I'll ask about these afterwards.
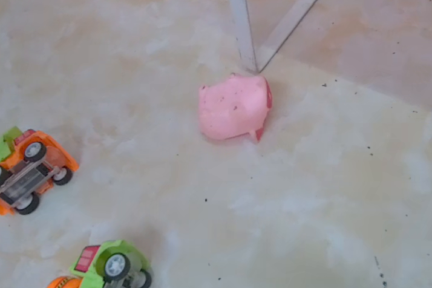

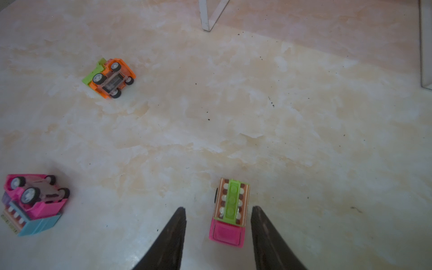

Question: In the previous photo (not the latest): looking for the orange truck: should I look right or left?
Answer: left

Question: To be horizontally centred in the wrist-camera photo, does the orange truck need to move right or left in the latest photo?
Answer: right

